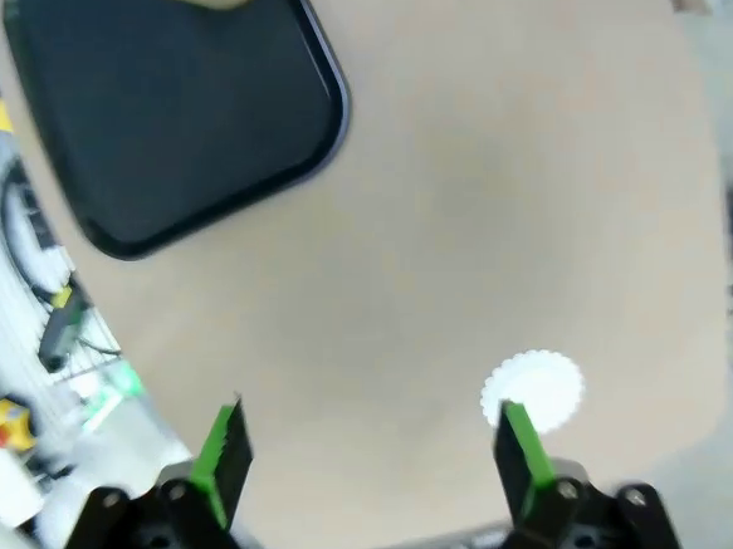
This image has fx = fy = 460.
Q1. how much farther is pixel column 79, row 495 compared to pixel column 633, row 222
Write numbers in words.
A1. ten centimetres

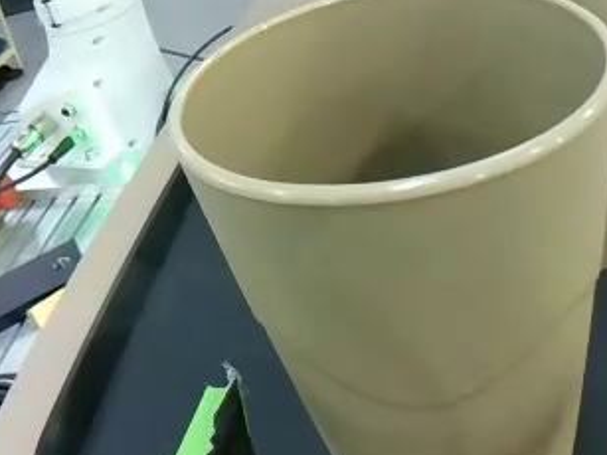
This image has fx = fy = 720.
Q2. how much farther is pixel column 167, row 410 compared to pixel column 560, row 299
Write numbers in words.
A2. seventeen centimetres

